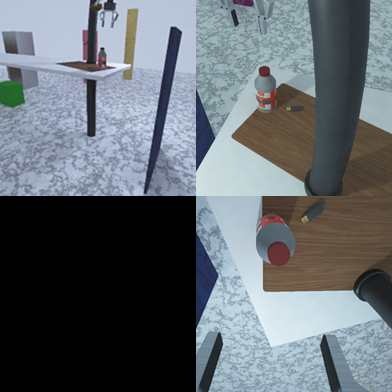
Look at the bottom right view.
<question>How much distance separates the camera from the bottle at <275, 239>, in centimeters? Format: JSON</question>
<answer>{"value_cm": 23}</answer>
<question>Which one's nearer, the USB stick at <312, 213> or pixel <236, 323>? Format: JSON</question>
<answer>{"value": "USB stick at <312, 213>"}</answer>
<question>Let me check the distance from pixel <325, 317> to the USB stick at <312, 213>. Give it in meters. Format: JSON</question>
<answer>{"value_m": 0.29}</answer>
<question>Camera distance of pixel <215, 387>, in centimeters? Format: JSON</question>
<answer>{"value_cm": 181}</answer>
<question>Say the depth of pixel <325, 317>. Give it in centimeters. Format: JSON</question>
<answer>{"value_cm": 51}</answer>
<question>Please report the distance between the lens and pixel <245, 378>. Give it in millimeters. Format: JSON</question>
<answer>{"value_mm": 1809}</answer>
